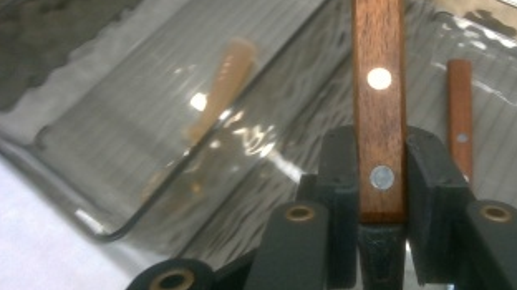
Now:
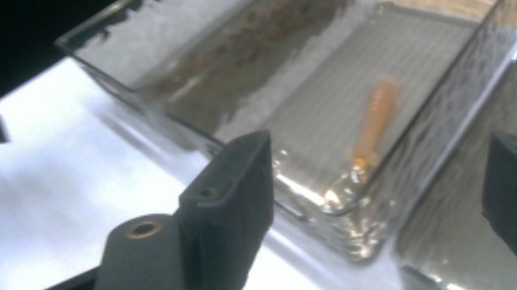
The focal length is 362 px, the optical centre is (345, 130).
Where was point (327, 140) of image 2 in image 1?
[171, 108]
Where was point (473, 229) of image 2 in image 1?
hidden
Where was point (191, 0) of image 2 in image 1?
out of view
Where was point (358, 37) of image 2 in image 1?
out of view
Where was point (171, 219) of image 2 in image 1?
on the gripper
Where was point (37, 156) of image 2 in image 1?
out of view
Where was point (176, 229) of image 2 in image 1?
on the gripper
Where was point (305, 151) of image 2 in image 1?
[144, 121]
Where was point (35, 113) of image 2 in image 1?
out of view
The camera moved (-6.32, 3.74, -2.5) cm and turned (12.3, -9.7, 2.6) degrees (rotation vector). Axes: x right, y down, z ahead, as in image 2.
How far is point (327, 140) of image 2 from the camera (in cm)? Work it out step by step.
Same point in image 1: (171, 108)
Lens distortion: small
Corrected for the turn = (171, 108) rotated by (-12.3, 9.7, -2.6) degrees = (241, 191)
Disparity in x = 241 - 327 = -86 px
Pixels from centre = 241 - 345 = -104 px
Depth = (focal length · move right - pixels from centre · move ahead) / disparity = (362 · (-6.32) - (-104) · (-2.5)) / (-86) = (-2287.84 - 260) / (-86) = -2547.84 / (-86) = 29.6 cm
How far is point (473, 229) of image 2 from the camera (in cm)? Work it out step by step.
Same point in image 1: hidden, so can't triangulate
Estimated depth ≈ 22.4 cm
